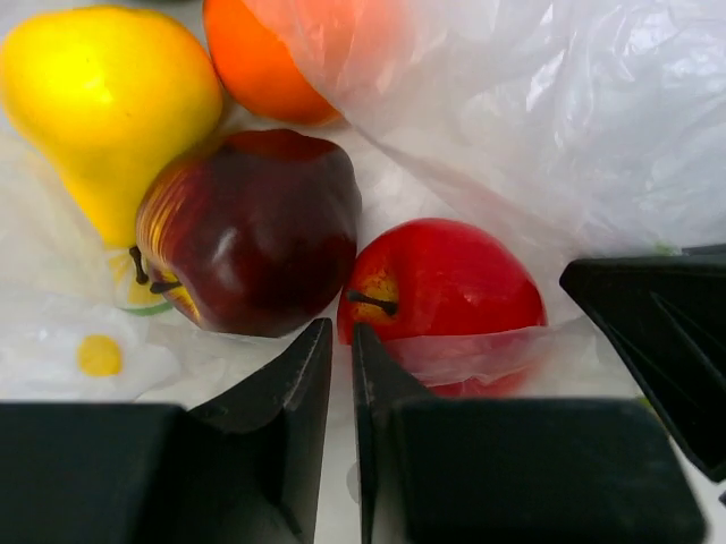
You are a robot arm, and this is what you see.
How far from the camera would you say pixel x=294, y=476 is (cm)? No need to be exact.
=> 8 centimetres.
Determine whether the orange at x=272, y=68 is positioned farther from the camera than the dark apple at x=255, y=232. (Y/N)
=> Y.
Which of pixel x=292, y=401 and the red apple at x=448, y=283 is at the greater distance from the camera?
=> The red apple at x=448, y=283.
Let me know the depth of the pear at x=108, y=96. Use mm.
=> 156 millimetres.
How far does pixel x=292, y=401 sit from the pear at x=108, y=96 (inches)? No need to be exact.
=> 5 inches.
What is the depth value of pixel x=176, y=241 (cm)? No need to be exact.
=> 14 centimetres.
